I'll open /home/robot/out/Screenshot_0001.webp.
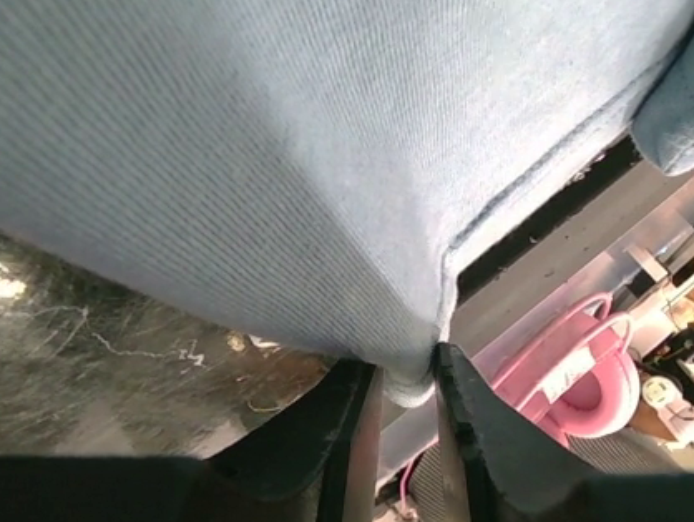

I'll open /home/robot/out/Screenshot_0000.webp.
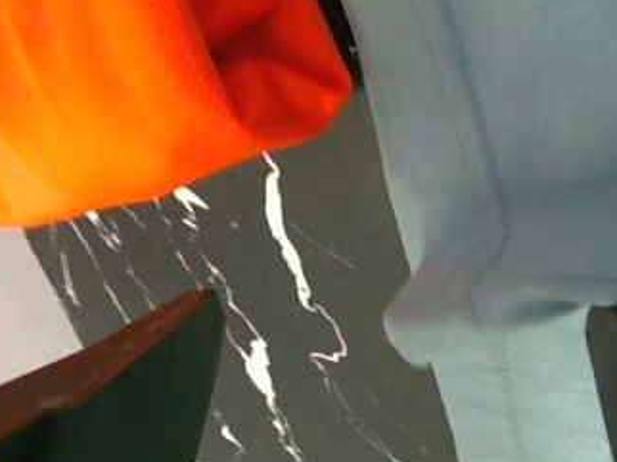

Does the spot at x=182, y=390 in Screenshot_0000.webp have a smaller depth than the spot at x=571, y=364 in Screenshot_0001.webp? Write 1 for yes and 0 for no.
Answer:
1
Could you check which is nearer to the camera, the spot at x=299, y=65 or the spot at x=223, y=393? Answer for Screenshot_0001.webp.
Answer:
spot at x=299, y=65
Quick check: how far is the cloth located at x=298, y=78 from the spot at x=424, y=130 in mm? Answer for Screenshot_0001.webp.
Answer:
33
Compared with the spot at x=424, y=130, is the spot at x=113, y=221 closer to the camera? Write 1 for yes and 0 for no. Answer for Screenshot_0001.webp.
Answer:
1
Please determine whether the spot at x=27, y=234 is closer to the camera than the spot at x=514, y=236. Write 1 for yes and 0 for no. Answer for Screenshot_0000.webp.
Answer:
0
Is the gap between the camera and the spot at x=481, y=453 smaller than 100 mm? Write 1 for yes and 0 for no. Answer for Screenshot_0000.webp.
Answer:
0
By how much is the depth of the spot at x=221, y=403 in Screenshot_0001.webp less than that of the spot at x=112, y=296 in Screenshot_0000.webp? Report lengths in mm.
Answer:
154
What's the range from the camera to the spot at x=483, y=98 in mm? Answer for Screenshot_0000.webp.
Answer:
165
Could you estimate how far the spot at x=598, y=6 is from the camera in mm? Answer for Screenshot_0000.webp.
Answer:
139
